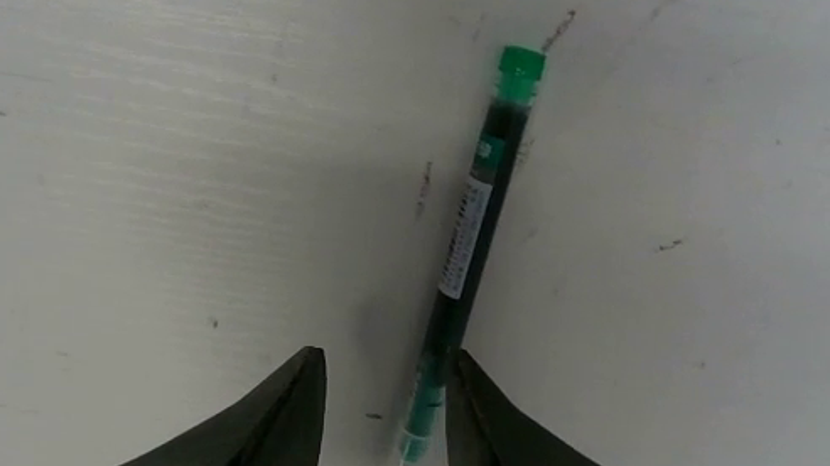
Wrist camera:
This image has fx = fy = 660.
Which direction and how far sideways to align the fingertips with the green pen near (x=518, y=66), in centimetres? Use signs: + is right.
2.9
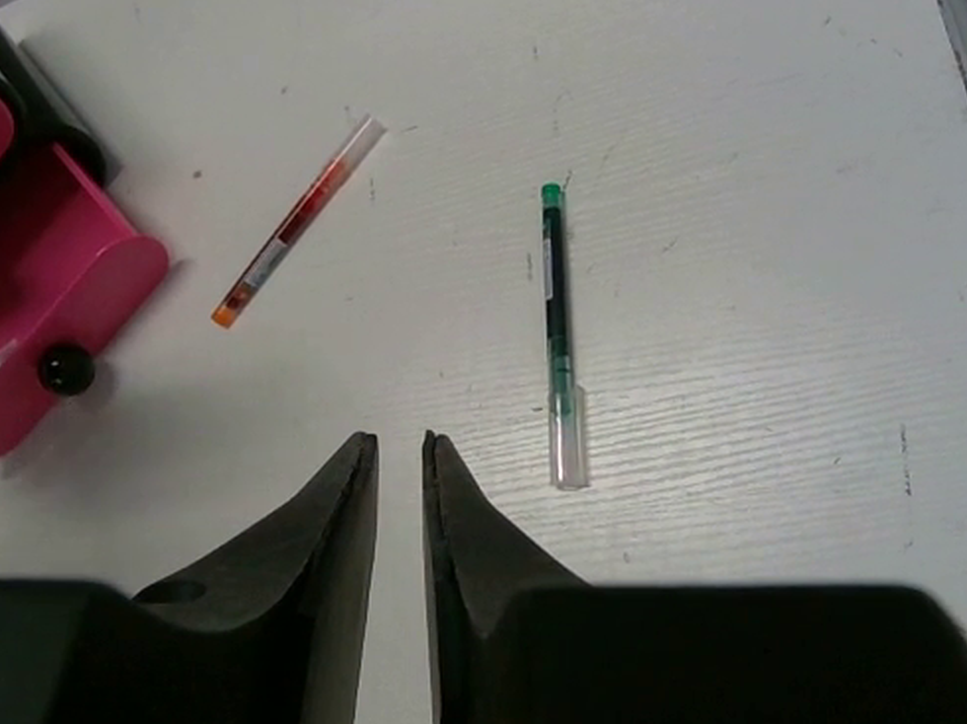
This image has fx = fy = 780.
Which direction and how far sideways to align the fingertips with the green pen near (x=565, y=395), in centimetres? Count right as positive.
6.3
